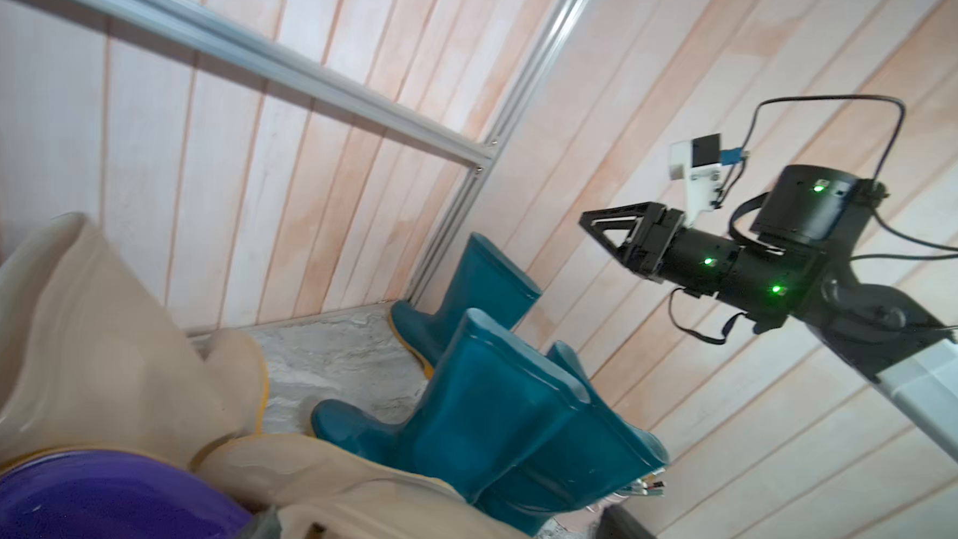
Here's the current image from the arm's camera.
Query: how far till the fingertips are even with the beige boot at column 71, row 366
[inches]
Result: About 4 in, forward only.
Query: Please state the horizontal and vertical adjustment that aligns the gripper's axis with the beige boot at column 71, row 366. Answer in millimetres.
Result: It's 212 mm left and 30 mm down.
